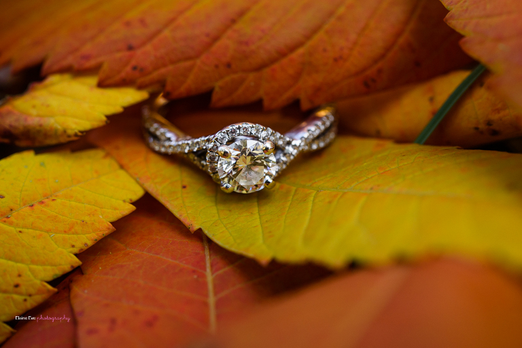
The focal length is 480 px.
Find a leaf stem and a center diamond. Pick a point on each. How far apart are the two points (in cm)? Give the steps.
Leaf stem: pixel (449, 104), depth ~ 5.3 cm
Center diamond: pixel (246, 166), depth ~ 5.1 cm
Difference across the image ~ 2.4 cm
Depth difference = 5.3 - 5.1 = 0.2 cm
Total distance = sqrt(difference across the image**2 + depth difference**2) = sqrt(2.4**2 + 0.2**2) = 2.4 cm
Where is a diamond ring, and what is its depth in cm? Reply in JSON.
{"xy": [240, 147], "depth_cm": 5.1}
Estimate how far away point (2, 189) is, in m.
0.049
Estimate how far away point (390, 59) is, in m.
0.058
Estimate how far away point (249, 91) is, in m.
0.058
